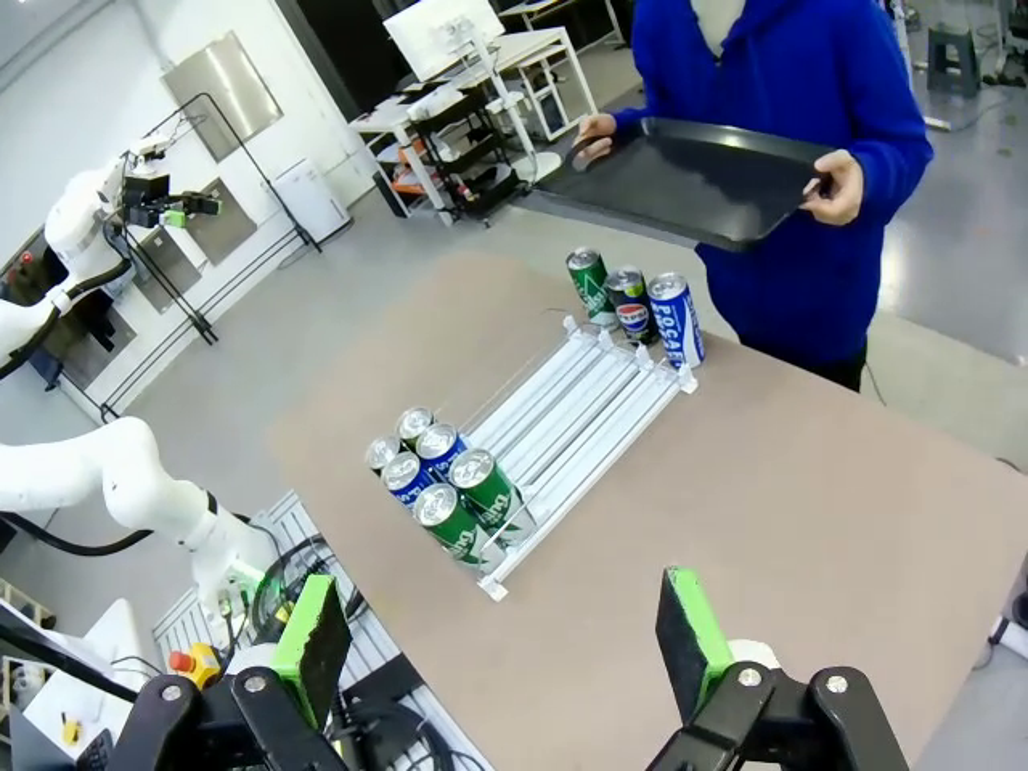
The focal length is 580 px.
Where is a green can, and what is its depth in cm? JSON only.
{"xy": [476, 474], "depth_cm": 60.8}
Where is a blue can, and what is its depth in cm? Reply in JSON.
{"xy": [405, 477], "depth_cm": 64.9}
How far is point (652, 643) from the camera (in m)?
0.555
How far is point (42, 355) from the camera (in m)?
3.177
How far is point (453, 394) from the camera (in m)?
0.939
